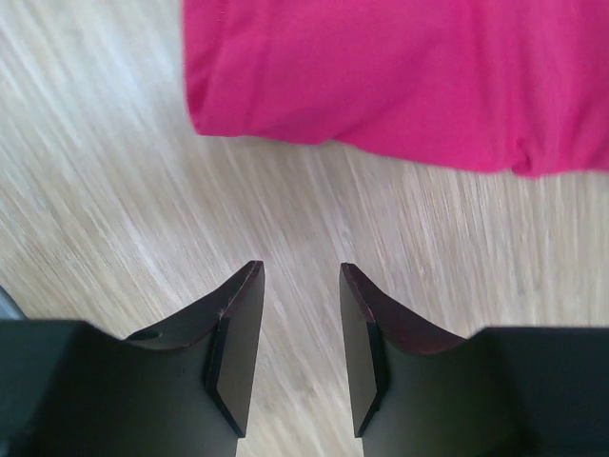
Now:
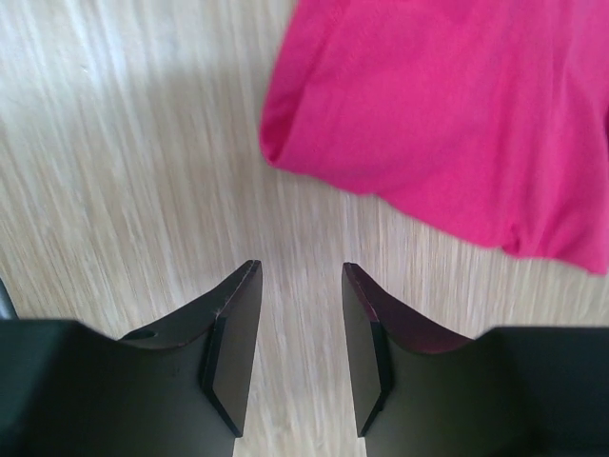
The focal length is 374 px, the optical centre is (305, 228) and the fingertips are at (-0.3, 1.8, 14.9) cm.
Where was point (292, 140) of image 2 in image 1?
[210, 102]
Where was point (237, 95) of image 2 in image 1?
[155, 69]
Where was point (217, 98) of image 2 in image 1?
[137, 78]
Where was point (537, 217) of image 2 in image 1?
[545, 124]
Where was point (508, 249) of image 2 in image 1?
[519, 170]
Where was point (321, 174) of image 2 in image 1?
[257, 132]
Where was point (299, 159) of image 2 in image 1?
[225, 121]
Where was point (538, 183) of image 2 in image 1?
[537, 82]
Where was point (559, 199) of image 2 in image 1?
[573, 95]
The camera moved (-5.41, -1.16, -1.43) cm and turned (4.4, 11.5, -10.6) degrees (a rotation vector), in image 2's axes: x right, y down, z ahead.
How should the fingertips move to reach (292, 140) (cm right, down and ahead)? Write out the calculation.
In image 1: (210, 102)
Lens distortion: small
Corrected for the turn = (210, 102) rotated by (-4.4, -11.5, 10.6) degrees = (153, 103)
Disparity in x = 153 - 292 = -139 px
Pixels from centre = 153 - 305 = -152 px
Depth = (focal length × move right - pixels from centre × move ahead) / disparity = (374 × (-5.41) - (-152) × (-1.43)) / (-139) = (-2023.34 - 217.36) / (-139) = -2240.7 / (-139) = 16.1 cm
Right of the camera = (x - centre x) × depth / focal length = (292 - 305) × 16.1 / 374 = -0.6 cm
Down from the camera = (y - centre y) × depth / focal length = (140 - 228) × 16.1 / 374 = -3.8 cm
From the fingertips = (right, down, depth) - fingertips = (-0.6, -3.8, 16.1) - (-0.3, 1.8, 14.9) = (-0.3, -5.6, 1.2) cm
Is that point where the fingertips would close? no
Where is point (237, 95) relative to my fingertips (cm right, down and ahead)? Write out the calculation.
In image 1: (155, 69)
Lens distortion: small
Corrected for the turn = (155, 69) rotated by (-4.4, -11.5, 10.6) degrees = (99, 55)
Disparity in x = 99 - 237 = -138 px
Pixels from centre = 99 - 305 = -206 px
Depth = (focal length × move right - pixels from centre × move ahead) / disparity = (374 × (-5.41) - (-206) × (-1.43)) / (-138) = (-2023.34 - 294.58) / (-138) = -2317.92 / (-138) = 16.8 cm
Right of the camera = (x - centre x) × depth / focal length = (237 - 305) × 16.8 / 374 = -3.1 cm
Down from the camera = (y - centre y) × depth / focal length = (95 - 228) × 16.8 / 374 = -6.0 cm
From the fingertips = (right, down, depth) - fingertips = (-3.1, -6.0, 16.8) - (-0.3, 1.8, 14.9) = (-2.8, -7.8, 1.9) cm
Is that point where the fingertips would close? no
